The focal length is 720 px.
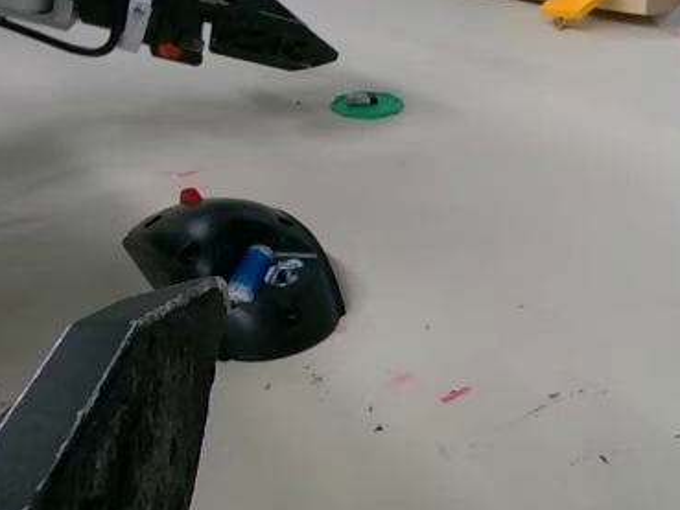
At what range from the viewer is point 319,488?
0.20m

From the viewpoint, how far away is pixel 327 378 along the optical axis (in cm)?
23.8

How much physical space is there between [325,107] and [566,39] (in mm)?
305

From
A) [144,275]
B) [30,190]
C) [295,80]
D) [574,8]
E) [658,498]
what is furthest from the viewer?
[574,8]

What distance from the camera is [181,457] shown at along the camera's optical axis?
0.09 m

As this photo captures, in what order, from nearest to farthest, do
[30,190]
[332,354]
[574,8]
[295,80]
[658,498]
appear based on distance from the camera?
[658,498] < [332,354] < [30,190] < [295,80] < [574,8]

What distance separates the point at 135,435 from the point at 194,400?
1.9 centimetres

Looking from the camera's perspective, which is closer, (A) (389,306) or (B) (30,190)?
(A) (389,306)

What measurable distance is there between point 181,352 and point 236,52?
38.3cm

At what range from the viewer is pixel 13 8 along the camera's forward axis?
39.8 cm

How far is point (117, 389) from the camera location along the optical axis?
7.0 cm

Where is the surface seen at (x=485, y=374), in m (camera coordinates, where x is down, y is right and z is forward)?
(0.039, 0.048, 0.234)

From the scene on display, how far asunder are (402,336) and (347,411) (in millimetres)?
43

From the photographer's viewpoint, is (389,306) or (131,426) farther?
(389,306)

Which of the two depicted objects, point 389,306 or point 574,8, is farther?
point 574,8

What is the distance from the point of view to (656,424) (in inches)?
8.17

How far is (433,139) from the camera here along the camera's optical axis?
43.1 cm

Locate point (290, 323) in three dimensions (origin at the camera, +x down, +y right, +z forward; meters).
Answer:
(0.023, -0.017, 0.252)

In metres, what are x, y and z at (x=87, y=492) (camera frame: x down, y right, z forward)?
(0.021, -0.022, 0.064)

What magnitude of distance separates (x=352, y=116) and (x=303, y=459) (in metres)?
0.30

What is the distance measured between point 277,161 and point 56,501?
351mm

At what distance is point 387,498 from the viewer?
7.51 inches

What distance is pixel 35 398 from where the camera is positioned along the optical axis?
6.8 cm
